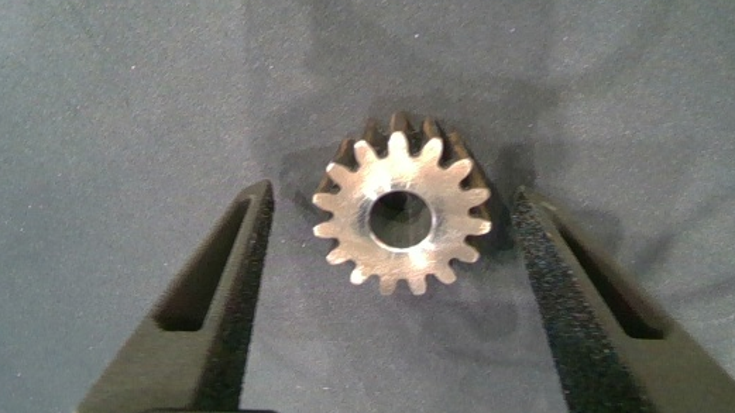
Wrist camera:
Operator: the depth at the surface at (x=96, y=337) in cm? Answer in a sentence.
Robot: Looking through the camera, the surface at (x=96, y=337) is about 16.3 centimeters away.
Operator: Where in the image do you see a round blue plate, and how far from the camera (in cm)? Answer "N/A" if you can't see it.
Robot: N/A
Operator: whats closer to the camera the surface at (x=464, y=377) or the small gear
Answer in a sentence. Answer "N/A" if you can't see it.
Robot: The nearer to the camera, of the surface at (x=464, y=377) and the small gear, is the small gear.
